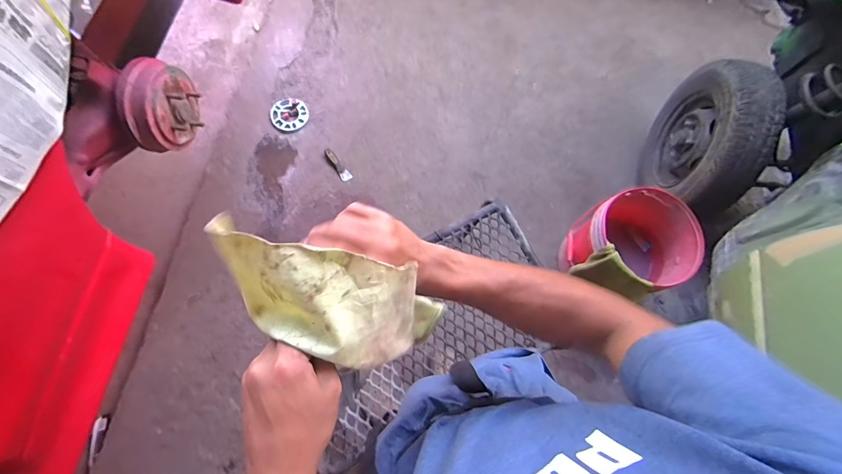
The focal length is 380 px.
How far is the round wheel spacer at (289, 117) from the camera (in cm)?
158.7
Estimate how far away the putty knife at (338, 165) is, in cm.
153.6
